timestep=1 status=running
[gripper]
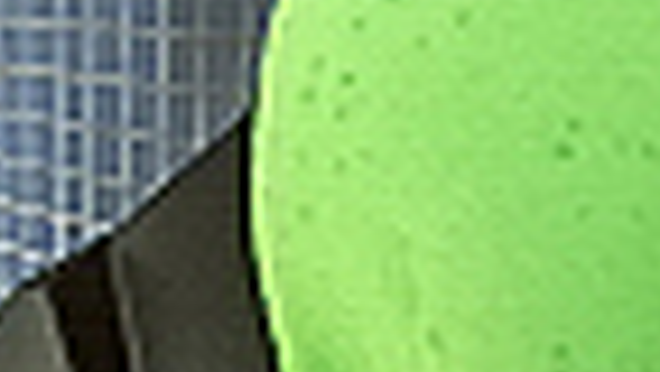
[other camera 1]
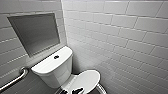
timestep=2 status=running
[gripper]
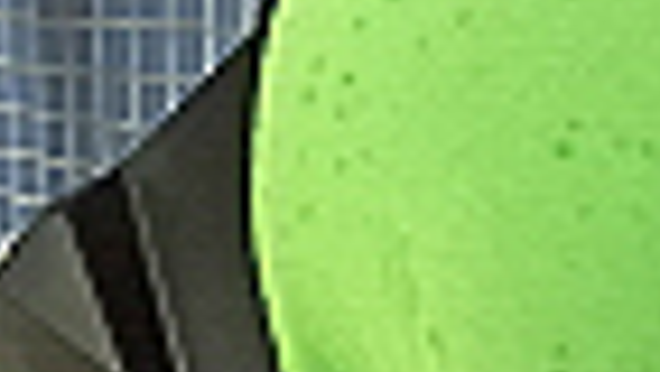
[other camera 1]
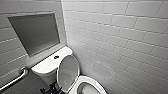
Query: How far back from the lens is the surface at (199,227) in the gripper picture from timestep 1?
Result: I'd estimate 18.7 inches.
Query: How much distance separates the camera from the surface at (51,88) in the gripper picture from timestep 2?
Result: It's roughly 37.4 inches from the lens.
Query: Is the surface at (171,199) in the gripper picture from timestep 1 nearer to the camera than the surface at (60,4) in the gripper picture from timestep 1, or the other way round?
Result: The nearer one is the surface at (171,199) in the gripper picture from timestep 1.
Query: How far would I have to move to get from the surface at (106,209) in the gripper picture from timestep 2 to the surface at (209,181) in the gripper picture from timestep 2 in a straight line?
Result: They're about 3.1 inches apart.
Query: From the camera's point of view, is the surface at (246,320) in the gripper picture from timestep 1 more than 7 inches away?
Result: Yes.
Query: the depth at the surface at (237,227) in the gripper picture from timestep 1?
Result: Maybe 17.7 inches.
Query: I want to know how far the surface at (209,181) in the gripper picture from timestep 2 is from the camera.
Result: The depth is 19.0 inches.
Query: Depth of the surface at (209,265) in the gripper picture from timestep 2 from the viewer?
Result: Roughly 19.0 inches.
